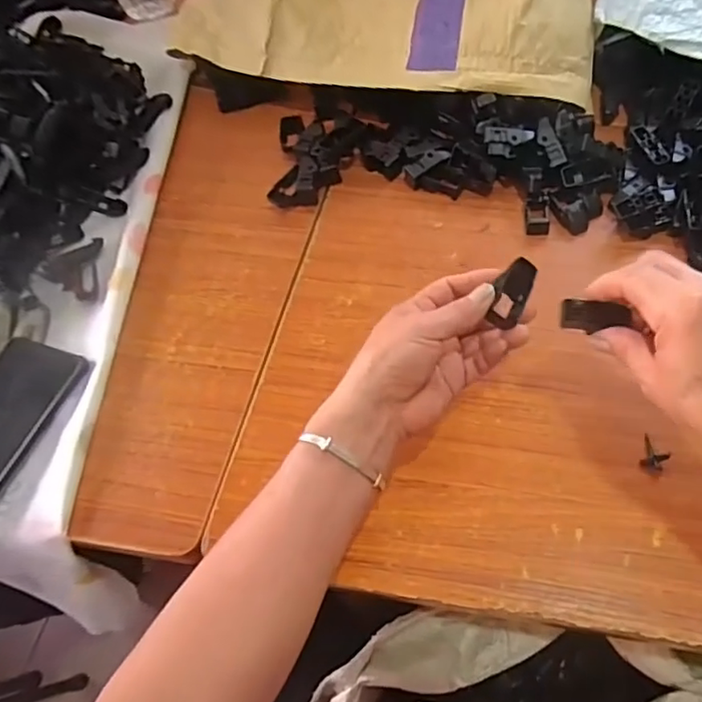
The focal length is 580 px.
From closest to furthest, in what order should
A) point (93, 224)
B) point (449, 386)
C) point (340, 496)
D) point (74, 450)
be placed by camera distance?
point (340, 496) → point (449, 386) → point (74, 450) → point (93, 224)

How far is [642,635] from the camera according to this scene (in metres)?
0.353

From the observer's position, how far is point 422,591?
0.402 metres

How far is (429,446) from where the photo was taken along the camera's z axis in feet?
1.505

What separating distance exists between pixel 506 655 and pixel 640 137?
49.3 centimetres

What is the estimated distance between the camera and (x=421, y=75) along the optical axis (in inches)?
23.23

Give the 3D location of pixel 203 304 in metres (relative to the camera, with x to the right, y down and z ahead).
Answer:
(-0.125, -0.040, 0.577)

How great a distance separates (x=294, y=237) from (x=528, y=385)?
27.1 cm

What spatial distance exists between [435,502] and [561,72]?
1.430ft

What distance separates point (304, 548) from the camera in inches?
13.76

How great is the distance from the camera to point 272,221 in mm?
609

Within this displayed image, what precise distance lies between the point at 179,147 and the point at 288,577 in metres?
0.500

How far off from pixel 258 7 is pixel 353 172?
208mm

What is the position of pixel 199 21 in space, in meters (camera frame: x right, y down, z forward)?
(-0.151, -0.354, 0.708)

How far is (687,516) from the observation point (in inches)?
15.22

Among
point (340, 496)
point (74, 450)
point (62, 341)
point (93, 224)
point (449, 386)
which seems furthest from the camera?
point (93, 224)

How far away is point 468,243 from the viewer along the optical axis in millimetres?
553

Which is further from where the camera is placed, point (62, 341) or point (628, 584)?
point (62, 341)

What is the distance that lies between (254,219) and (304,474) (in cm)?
32.9

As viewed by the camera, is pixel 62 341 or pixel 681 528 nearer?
pixel 681 528

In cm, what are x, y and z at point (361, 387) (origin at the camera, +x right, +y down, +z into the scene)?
(1.1, 2.4, 36.9)

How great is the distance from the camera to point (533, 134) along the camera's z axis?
21.52 inches

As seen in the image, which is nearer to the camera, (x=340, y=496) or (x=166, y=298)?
(x=340, y=496)
